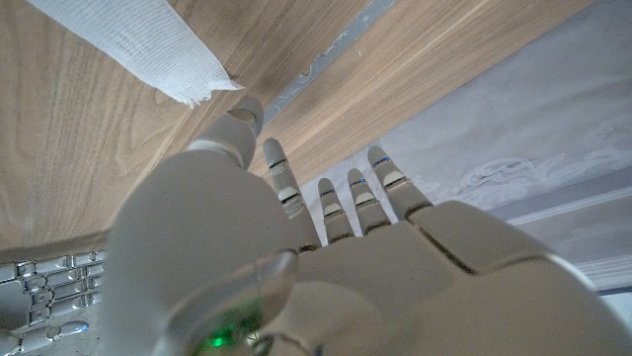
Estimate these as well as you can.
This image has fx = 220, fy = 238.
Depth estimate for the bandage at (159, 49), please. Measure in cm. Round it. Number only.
15
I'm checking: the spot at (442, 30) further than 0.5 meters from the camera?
no
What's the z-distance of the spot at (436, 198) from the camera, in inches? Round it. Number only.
14
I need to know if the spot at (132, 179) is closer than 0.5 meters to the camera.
yes
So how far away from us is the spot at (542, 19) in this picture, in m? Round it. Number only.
0.28
